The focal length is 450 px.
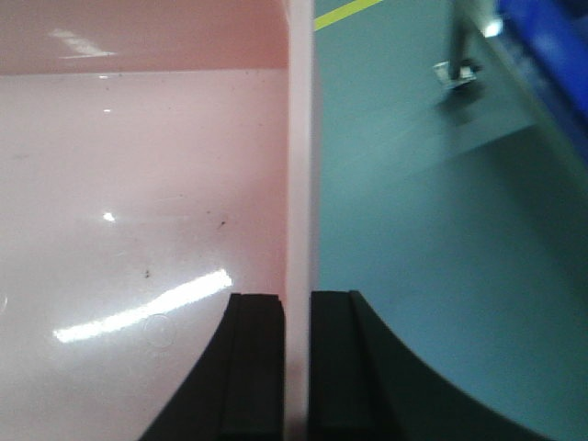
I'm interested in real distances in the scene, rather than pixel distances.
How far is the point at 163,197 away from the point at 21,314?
3.06 inches

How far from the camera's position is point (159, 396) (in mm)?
180

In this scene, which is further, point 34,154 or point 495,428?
point 34,154

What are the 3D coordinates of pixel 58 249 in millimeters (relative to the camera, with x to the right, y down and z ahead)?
(-98, 18, 193)

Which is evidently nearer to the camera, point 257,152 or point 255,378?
point 255,378

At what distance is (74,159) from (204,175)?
0.057m

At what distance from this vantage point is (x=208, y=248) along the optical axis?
7.26 inches

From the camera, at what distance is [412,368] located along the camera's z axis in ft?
0.261

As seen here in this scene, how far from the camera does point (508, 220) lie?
3.822 feet

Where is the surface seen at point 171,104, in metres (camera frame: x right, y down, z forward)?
(-0.055, -0.046, 0.207)

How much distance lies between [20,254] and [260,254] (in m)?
0.102

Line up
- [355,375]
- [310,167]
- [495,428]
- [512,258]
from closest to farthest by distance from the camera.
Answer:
[495,428], [355,375], [310,167], [512,258]

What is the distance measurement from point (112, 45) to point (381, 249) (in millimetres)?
1065

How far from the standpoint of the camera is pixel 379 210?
1244mm

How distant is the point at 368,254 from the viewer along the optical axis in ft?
3.963

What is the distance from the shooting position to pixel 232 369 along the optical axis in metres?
0.083

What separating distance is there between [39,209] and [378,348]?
0.544ft

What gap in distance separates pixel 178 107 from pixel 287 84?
0.172 ft

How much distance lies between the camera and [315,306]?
0.103m

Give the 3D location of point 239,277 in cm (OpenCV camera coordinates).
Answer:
(-2.1, 2.9, 18.2)

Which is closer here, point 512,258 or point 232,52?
point 232,52

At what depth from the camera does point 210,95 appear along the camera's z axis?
210 millimetres

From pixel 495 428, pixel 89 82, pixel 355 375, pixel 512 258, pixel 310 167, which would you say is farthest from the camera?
pixel 512 258
